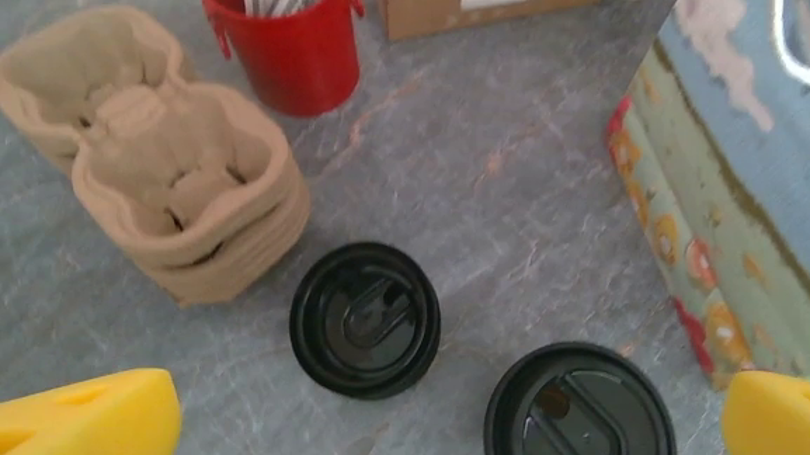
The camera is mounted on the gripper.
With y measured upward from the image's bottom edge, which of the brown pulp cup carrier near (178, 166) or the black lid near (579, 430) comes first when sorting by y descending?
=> the brown pulp cup carrier
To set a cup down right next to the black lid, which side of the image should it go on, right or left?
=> right
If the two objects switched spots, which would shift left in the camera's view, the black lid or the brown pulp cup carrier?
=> the black lid
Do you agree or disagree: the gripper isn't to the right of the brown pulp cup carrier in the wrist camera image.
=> disagree
